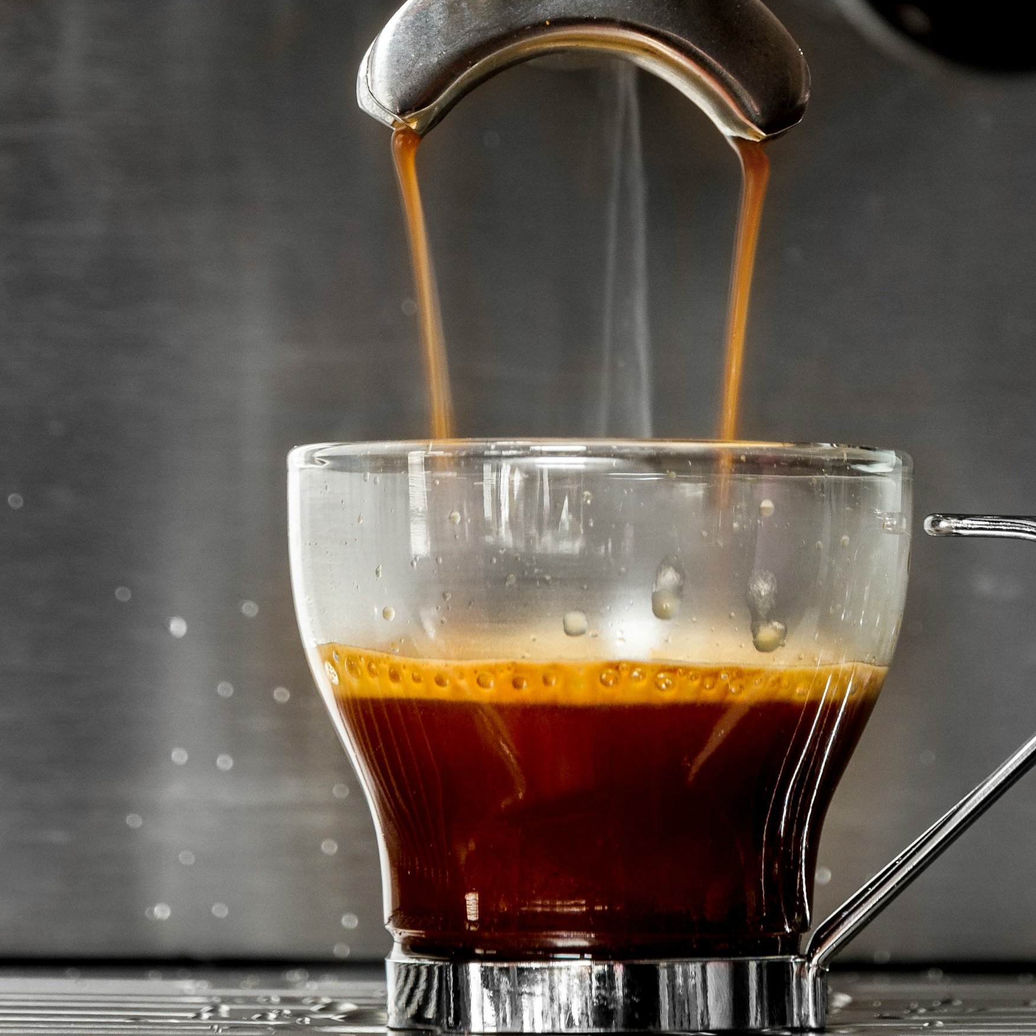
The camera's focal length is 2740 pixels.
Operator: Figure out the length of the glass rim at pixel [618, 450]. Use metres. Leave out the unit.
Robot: 0.065
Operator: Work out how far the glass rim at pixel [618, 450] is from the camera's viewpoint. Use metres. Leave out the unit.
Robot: 0.286
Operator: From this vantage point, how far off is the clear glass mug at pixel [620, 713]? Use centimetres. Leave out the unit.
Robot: 28.7
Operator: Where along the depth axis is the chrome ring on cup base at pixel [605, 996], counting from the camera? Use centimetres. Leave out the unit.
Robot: 28.6
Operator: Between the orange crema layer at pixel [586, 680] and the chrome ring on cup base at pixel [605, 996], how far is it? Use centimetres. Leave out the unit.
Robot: 3.3
